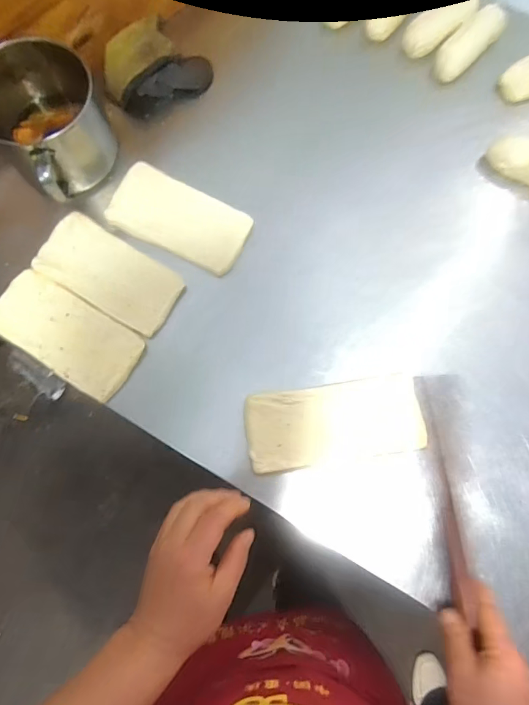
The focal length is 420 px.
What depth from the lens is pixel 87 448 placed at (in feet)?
4.191

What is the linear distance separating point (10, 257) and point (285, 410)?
0.480 metres

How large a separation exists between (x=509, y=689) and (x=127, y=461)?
3.679 ft

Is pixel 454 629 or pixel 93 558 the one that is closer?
pixel 454 629

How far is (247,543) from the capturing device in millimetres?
391

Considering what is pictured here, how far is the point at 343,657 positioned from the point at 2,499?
1.124m

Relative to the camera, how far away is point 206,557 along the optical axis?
0.353 meters

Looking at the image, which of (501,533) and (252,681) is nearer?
(252,681)

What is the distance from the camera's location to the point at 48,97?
0.528 m

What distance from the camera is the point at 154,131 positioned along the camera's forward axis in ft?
2.004

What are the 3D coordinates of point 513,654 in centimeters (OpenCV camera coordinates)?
(22.6, 27.4, 38.2)

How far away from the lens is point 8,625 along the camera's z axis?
117.9 cm

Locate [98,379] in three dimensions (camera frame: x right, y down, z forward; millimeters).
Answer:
(-196, 32, 497)

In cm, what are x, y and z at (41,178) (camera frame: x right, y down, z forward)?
(-24.8, -19.4, 47.0)

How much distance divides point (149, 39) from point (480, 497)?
70.2 centimetres

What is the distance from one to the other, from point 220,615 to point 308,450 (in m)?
0.192

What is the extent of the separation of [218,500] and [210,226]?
0.338m

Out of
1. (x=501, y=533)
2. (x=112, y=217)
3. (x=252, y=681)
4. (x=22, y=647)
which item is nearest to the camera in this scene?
(x=252, y=681)

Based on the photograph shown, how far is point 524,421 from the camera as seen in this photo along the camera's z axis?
0.499 meters

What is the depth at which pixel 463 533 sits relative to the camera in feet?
1.539

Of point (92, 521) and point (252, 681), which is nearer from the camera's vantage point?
point (252, 681)

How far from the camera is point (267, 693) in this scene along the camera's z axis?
362 mm

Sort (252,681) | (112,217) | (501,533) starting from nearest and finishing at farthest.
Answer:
(252,681) → (501,533) → (112,217)
